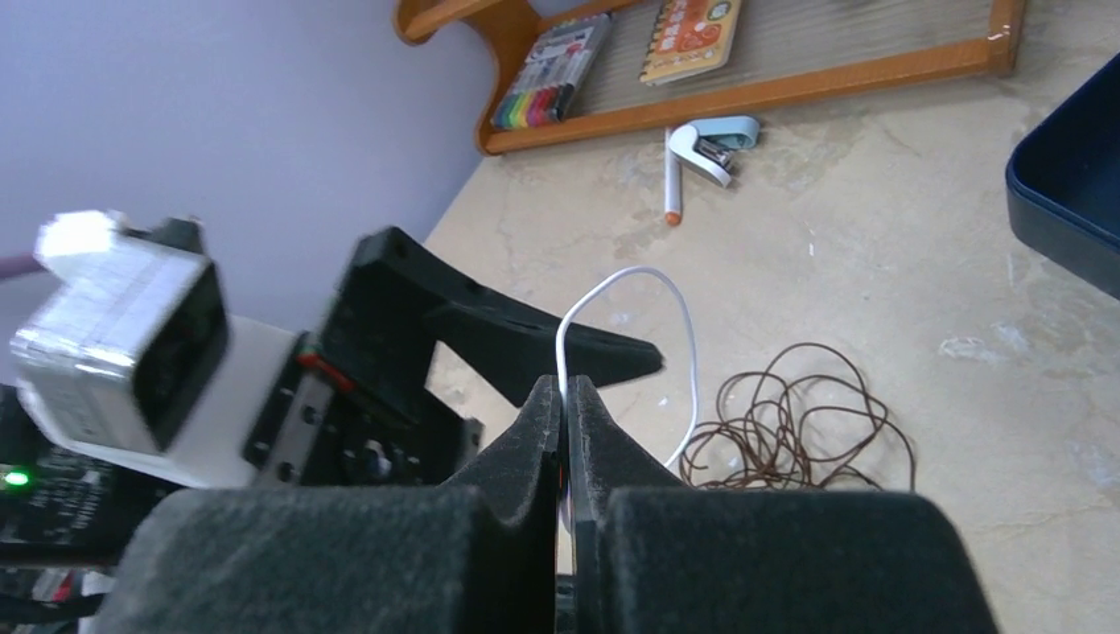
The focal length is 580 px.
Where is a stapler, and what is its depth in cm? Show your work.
Position in the image: (705, 139)
Opposite edges: (692, 170), (727, 117)
Size in the image = √((727 - 692)² + (170 - 117)²) = 64 px
Physical size ≈ 5.1 cm
Depth = focal length × physical size / size in the image = 580 × 5.1 / 64 = 46.2 cm
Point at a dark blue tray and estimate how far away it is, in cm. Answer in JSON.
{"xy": [1063, 165], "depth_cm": 31.8}
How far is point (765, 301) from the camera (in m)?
0.41
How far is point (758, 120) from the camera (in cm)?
46.2
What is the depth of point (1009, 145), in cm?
34.2
